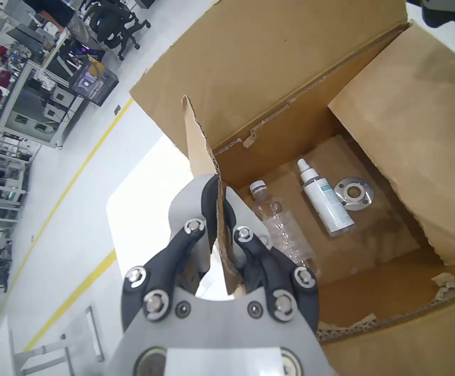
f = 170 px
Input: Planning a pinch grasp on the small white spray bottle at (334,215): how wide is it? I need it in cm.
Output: Best guess: 3.6 centimetres.
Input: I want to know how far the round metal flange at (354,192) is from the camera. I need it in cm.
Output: I'd say 26.1 centimetres.
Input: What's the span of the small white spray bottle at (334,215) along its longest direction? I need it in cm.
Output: Somewhere around 13.2 centimetres.
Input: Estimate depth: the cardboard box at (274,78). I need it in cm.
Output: Its depth is about 19.0 centimetres.
